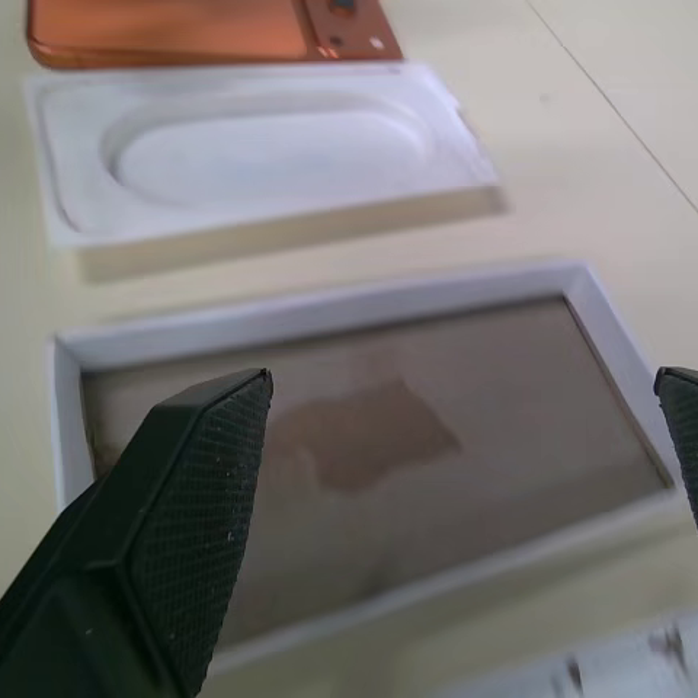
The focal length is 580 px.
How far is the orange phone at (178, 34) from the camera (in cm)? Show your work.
Real size ≈ 16.4 cm
Edge pixels: (28, 34), (393, 34)
Size in the image = 393 − 28 = 365 px
Distance = focal length × real size ÷ size in the image = 580 × 16.4 ÷ 365 = 26.1 cm
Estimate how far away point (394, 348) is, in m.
0.198
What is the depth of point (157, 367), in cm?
17.6
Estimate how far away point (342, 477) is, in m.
0.168
